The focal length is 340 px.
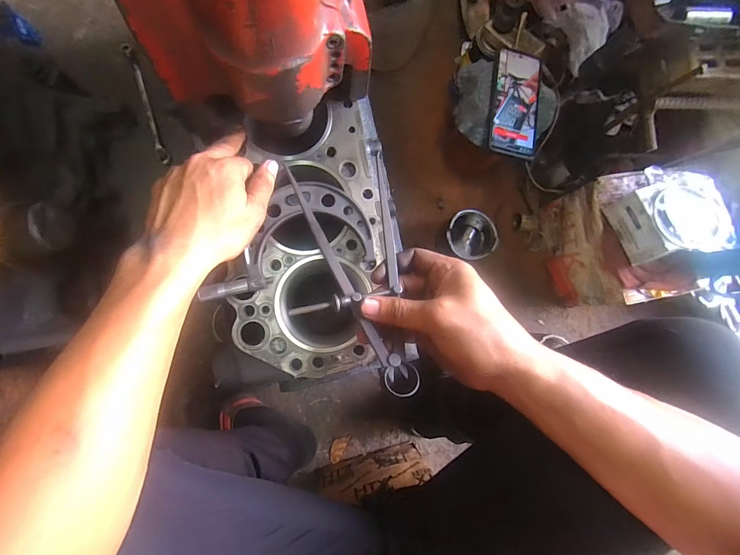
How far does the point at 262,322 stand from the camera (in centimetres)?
35.4

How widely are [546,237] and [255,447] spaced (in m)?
0.670

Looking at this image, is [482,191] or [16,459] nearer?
[16,459]

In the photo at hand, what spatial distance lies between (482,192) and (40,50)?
34.92 inches

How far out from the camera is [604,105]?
49.0cm

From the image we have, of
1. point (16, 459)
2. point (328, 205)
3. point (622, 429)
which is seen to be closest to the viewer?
point (16, 459)

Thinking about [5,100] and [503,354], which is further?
[5,100]

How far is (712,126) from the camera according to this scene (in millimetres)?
761

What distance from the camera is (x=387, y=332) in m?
0.266

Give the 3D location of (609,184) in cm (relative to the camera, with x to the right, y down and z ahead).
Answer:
(41.5, -16.0, 58.7)

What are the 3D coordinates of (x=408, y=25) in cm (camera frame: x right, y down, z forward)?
(8.3, -54.9, 73.9)

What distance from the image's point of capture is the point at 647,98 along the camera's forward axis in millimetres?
436

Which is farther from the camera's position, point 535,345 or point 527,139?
point 527,139

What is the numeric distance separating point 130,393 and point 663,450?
14.38 inches

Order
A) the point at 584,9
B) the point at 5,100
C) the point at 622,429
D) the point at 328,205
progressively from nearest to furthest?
the point at 622,429, the point at 328,205, the point at 5,100, the point at 584,9

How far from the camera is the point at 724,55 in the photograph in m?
0.407

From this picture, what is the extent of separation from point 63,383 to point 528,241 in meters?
0.751

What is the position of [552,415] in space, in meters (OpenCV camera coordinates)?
(0.134, 0.102, 0.250)

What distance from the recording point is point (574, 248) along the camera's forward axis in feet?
2.103

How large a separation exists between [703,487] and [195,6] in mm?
448

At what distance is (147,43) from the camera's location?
0.232 m

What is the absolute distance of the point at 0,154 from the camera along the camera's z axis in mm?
448

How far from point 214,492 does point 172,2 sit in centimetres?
37.4
